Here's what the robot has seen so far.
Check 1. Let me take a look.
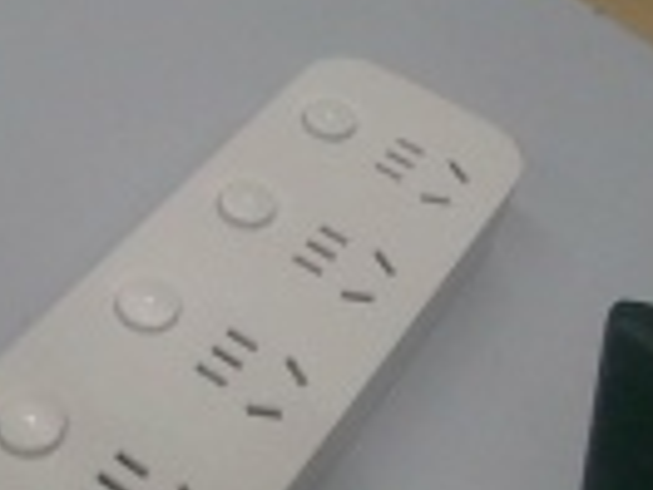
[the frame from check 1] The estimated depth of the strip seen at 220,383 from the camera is 0.237 metres.
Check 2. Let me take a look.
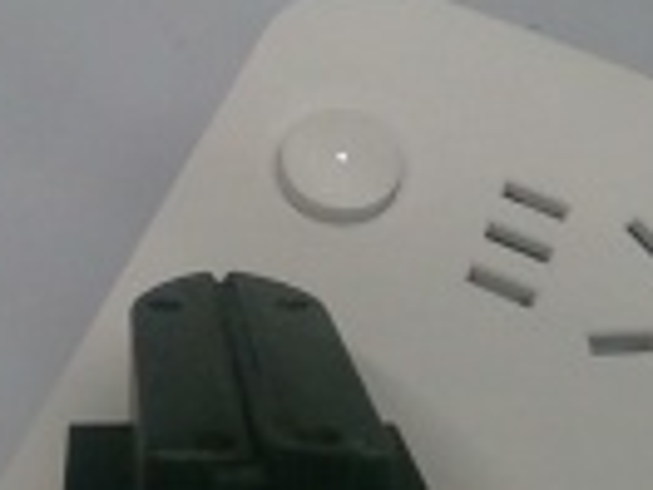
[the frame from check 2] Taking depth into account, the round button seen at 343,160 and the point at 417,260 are 0.015 metres apart.
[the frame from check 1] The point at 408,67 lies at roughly 0.381 metres from the camera.
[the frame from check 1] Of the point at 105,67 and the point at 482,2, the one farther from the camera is the point at 482,2.
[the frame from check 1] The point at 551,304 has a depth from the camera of 0.324 metres.
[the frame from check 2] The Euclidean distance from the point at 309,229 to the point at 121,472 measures 0.051 metres.
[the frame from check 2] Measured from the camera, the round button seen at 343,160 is 0.132 metres away.
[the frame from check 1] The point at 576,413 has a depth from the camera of 0.299 metres.
